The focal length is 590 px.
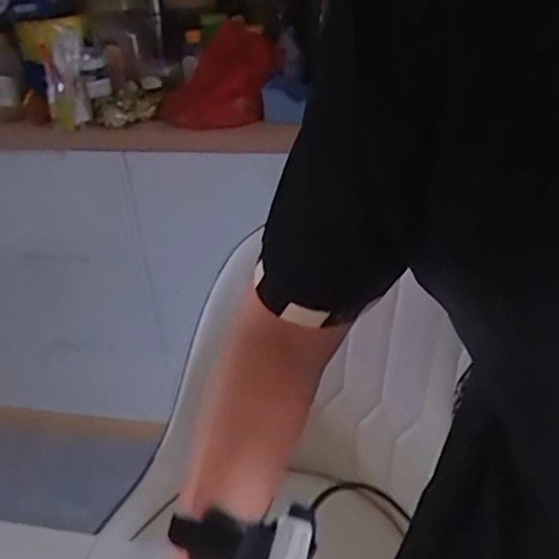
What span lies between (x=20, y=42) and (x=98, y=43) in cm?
16.1

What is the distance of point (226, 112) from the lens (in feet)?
3.907

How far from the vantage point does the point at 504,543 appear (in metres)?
0.551

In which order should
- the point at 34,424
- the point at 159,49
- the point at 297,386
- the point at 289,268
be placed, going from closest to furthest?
the point at 289,268, the point at 297,386, the point at 159,49, the point at 34,424

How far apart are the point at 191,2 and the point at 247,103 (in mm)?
273

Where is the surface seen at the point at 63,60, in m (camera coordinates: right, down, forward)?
(-0.409, -0.415, 1.124)

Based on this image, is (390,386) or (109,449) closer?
(390,386)

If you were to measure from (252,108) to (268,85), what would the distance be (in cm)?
5.8

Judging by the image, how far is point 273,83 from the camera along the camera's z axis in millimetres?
1193

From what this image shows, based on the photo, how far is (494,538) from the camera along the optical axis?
0.563 meters

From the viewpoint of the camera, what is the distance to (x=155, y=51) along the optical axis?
137.5cm

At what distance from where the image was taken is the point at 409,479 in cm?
84.9

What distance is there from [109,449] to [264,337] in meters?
1.547

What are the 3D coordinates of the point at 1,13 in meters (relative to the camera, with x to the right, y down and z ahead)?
(-0.565, -0.539, 1.205)

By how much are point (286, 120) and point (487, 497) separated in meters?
0.864

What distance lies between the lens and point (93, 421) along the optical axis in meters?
1.773

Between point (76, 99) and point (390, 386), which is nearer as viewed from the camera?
point (390, 386)

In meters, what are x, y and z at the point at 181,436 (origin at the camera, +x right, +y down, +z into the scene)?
(-0.159, 0.256, 0.967)

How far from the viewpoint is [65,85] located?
3.731ft

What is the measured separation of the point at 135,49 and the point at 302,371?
109.3 centimetres

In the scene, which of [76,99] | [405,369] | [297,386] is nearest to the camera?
[297,386]

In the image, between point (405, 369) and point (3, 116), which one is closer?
point (405, 369)

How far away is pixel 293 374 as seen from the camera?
16.71 inches
